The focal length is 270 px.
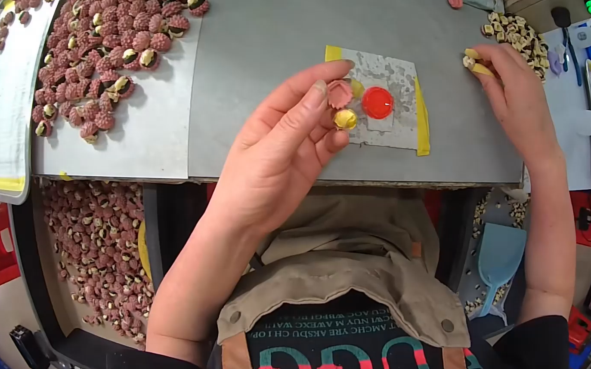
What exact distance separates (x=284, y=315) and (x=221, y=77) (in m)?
0.214

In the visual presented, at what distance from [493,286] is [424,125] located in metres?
0.691

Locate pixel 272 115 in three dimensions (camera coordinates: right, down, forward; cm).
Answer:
(-1.7, -4.8, 18.3)

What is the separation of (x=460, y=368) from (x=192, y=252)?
0.236 metres

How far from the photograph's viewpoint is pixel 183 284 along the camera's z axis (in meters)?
0.221

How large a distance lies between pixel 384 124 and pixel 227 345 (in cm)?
23.6

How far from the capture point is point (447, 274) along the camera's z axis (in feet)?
1.693

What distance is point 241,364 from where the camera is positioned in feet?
0.531

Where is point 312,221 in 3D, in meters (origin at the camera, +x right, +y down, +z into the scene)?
(0.022, 0.049, 0.349)

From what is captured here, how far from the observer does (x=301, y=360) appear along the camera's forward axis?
6.58 inches

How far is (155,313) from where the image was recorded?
0.240 m

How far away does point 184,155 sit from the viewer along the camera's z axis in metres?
0.224

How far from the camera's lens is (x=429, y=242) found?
0.395 meters

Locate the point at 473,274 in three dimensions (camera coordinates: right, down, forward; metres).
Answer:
(0.526, 0.276, 0.625)

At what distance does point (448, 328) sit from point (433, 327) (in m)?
0.016

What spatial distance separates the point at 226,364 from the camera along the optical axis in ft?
0.542

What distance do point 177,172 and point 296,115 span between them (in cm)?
12.8

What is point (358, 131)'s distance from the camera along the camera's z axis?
0.232 meters
